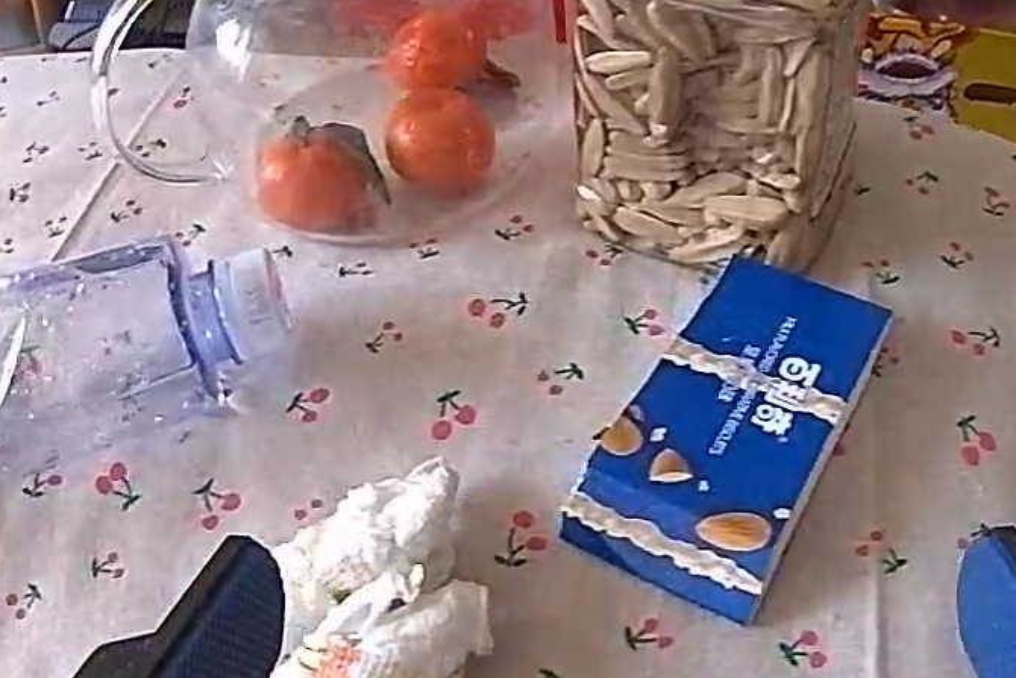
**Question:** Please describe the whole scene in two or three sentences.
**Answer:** A table is covered with a pale cloth printed with red cherries. On it are a blue box with almonds pictured on it, a clear container packed with seeds, orange fruits by a clear handled vessel, a plastic bottle and some crumpled white tissue. Parts of a gripper show at the lower left and right edges.

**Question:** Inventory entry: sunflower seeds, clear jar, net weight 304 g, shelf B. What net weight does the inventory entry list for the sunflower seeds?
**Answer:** 304 g

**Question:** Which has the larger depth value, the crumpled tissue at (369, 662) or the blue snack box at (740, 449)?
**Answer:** blue snack box

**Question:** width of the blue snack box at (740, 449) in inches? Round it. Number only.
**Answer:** 2

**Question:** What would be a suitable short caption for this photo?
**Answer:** Snacks, fruit and a plastic bottle sit on a table with a patterned cloth.

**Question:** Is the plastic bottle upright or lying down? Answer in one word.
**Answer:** Lying

